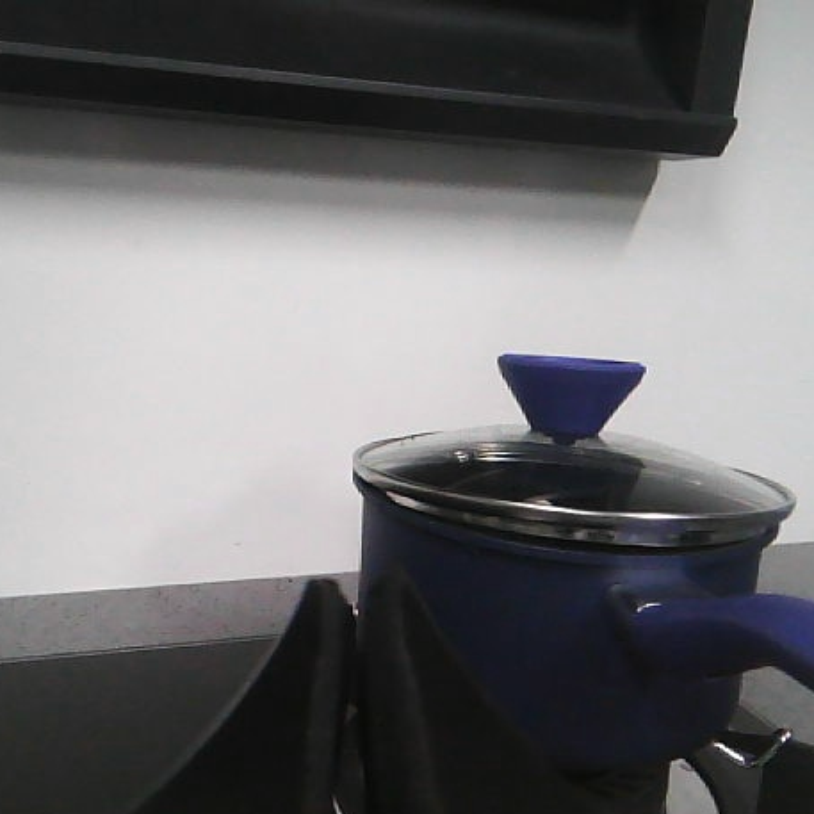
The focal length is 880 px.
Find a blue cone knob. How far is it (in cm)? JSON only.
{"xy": [569, 392], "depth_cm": 34.4}
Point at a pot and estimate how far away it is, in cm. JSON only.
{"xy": [537, 617], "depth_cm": 29.3}
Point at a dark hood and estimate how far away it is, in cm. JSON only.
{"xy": [323, 73], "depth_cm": 50.8}
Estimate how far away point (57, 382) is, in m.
0.547
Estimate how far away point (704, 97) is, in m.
0.562
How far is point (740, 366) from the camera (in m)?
0.689
